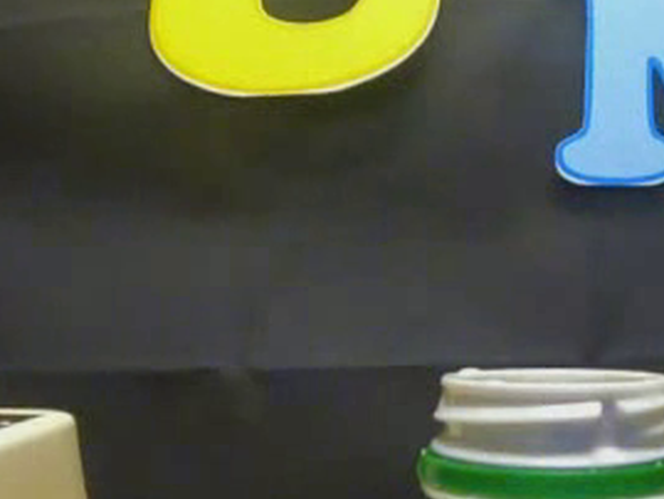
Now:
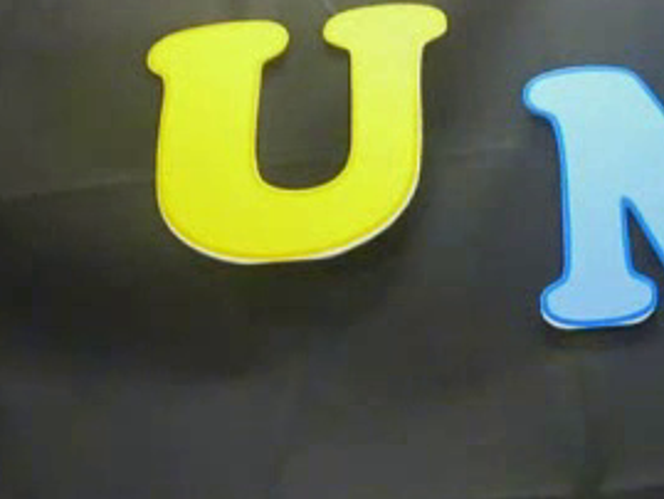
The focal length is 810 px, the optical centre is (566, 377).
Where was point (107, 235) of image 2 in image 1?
[89, 69]
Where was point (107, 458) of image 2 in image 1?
[71, 306]
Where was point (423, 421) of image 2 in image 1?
[418, 277]
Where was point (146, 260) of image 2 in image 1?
[129, 96]
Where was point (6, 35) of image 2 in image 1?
out of view
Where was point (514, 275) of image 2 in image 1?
[528, 128]
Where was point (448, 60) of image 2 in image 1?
out of view
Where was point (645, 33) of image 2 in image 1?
out of view
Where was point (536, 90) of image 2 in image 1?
out of view
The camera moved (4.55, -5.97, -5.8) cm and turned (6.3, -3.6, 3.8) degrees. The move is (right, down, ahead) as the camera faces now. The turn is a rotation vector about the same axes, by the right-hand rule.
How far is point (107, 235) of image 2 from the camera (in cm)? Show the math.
In image 1: (89, 69)
Lens distortion: too large to triangulate
Depth ≈ 69.9 cm
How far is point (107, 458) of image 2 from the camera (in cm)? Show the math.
In image 1: (71, 306)
Lens distortion: too large to triangulate
Depth ≈ 68.1 cm
